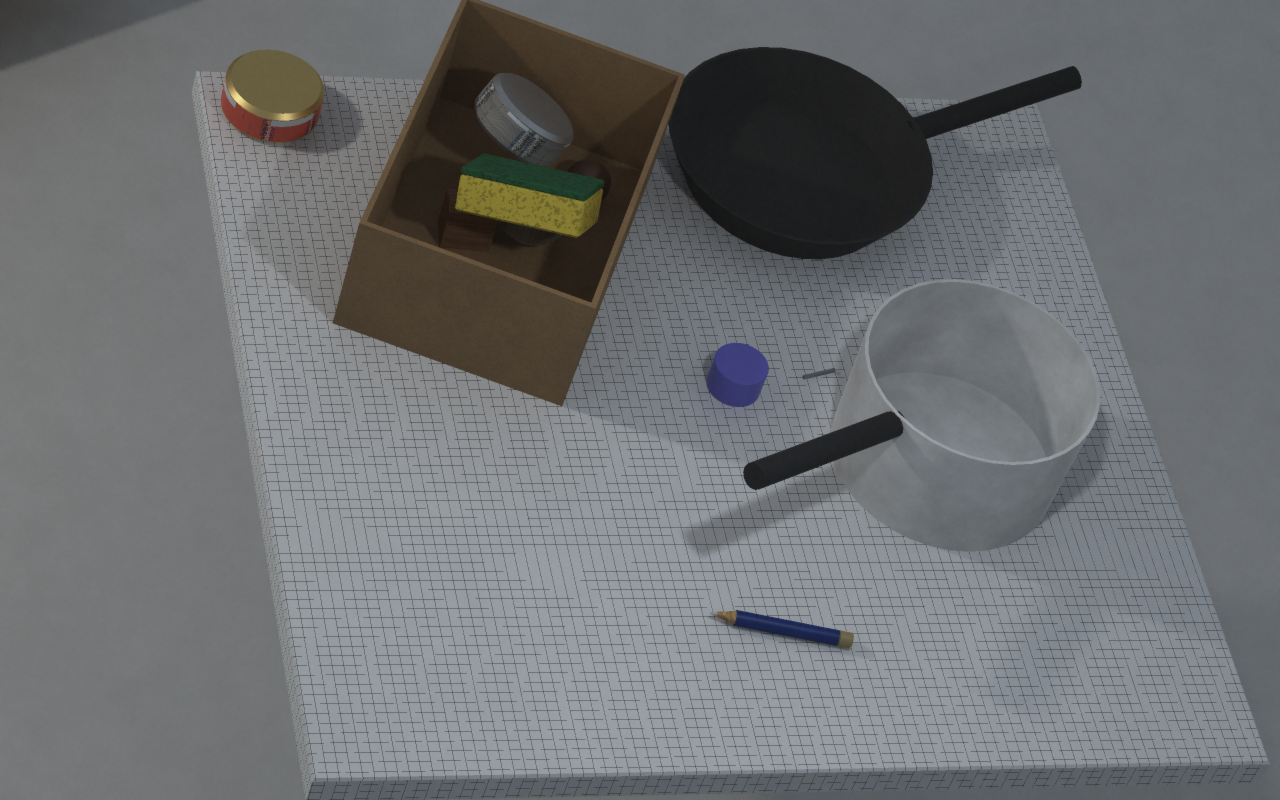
From the camera, how far is the marker seen at x=787, y=628 (feet)? Round it. Digits only.
Answer:
10
Please give distance of the pot seen at x=966, y=401 from the spot at pixel x=913, y=82. I need it in feet. Round it. Digits only.
Answer:
4
Please estimate how far the pan seen at x=816, y=147 lies from the marker seen at x=787, y=628. I need it in feet. Round it. Digits only.
Answer:
2
Depth of the pan seen at x=816, y=147 from the viewer (feet)? Round it. Digits only.
Answer:
11
please estimate depth for the pot seen at x=966, y=401
I need it in feet. Round it. Digits only.
Answer:
11
What depth would a depth sensor at the camera report for the can seen at x=523, y=119 (feet)? Round it. Digits only.
Answer:
10
Let me know the depth of the spot at pixel x=913, y=82. I need it in feet. Round it. Digits only.
Answer:
15
